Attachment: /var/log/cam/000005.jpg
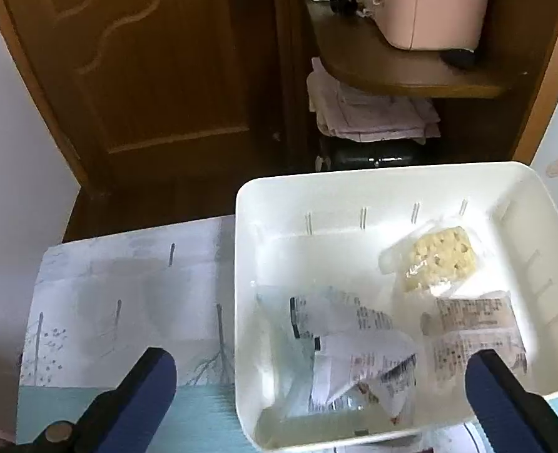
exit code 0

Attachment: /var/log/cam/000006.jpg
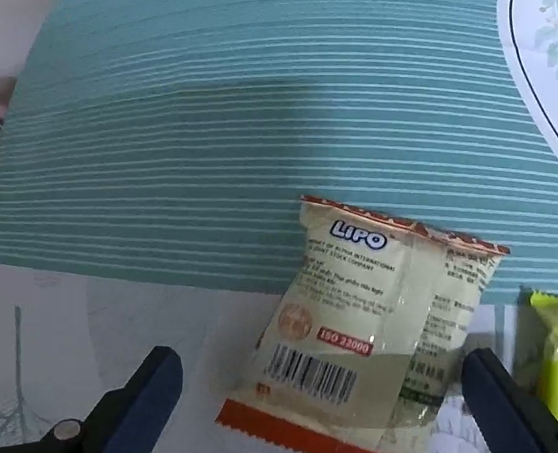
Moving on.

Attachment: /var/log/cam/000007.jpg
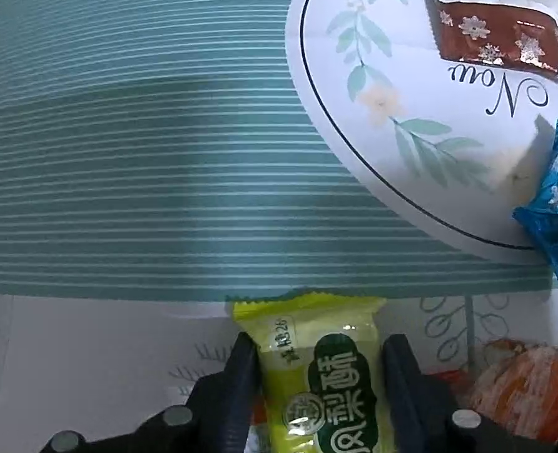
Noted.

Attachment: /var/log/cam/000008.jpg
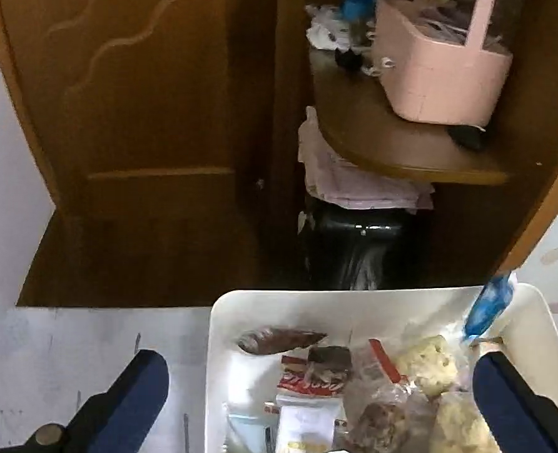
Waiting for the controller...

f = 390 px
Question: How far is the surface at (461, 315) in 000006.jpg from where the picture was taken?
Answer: approx. 10.5 cm

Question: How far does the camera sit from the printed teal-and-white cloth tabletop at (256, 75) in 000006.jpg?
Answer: approx. 15.1 cm

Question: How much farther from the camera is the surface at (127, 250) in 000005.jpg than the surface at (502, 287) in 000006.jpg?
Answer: 32.9 cm

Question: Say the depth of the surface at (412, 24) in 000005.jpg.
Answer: approx. 54.0 cm

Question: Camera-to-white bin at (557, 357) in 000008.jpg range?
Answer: approx. 26.7 cm

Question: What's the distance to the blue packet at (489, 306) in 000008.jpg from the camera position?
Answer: approx. 30.6 cm

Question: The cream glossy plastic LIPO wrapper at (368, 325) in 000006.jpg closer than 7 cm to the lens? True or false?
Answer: false

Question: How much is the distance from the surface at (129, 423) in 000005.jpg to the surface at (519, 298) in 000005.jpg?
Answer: approx. 39.6 cm

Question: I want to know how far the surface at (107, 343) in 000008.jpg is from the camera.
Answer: approx. 36.5 cm

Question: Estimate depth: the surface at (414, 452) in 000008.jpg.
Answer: approx. 25.7 cm

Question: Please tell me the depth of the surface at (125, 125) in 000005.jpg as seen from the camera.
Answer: approx. 122.2 cm

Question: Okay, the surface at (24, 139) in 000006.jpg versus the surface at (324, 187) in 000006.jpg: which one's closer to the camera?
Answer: the surface at (324, 187) in 000006.jpg

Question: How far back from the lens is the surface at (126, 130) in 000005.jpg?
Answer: approx. 124.0 cm

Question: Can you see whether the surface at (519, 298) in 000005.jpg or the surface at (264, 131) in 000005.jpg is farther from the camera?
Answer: the surface at (264, 131) in 000005.jpg

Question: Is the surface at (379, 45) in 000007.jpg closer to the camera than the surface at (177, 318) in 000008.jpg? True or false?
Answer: true

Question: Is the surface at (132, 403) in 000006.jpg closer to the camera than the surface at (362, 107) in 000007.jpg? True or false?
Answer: true

